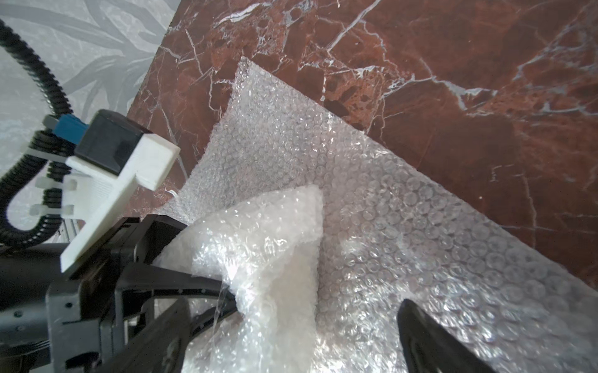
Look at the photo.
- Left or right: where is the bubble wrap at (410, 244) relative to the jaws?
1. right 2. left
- 1.
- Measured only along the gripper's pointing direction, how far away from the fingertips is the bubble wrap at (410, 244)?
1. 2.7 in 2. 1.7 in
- 1.
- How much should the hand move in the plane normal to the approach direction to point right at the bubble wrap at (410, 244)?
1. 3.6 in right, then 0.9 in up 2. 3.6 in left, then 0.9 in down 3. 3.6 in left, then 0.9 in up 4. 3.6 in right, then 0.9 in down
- 4.
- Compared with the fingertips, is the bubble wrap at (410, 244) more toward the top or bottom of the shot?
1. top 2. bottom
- 1.
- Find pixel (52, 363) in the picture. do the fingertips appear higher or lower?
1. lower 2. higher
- 2.
